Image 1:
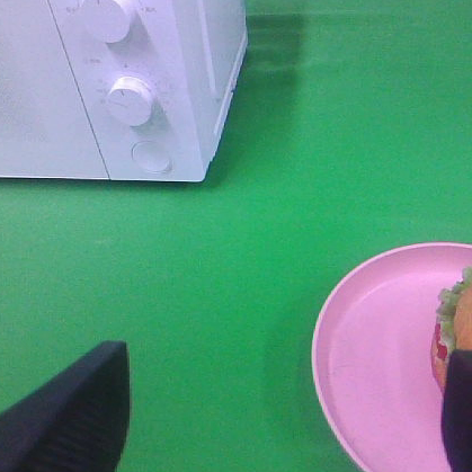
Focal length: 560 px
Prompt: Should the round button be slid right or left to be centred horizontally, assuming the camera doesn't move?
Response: right

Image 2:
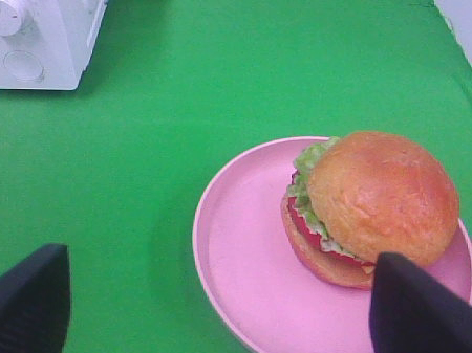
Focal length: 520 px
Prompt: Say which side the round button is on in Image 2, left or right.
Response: left

